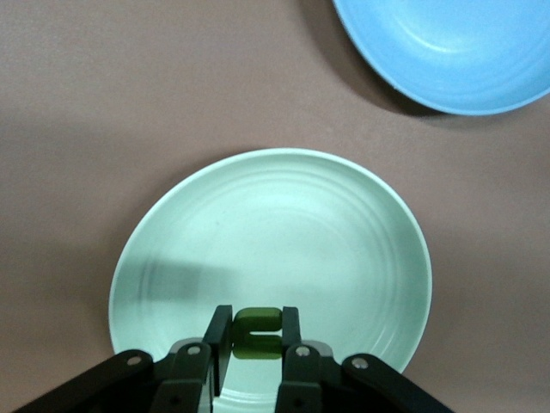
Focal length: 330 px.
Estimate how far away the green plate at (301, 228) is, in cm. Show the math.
True size ≈ 18.4 cm
Opposite edges: (124, 249), (428, 264)
Apparent size = √((428 - 124)² + (264 - 249)²) = 304 px
Depth = focal length × true size / apparent size = 330 × 18.4 / 304 = 20.0 cm
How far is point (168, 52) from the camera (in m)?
0.187
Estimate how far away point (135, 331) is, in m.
0.195
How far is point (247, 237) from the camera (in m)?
0.212
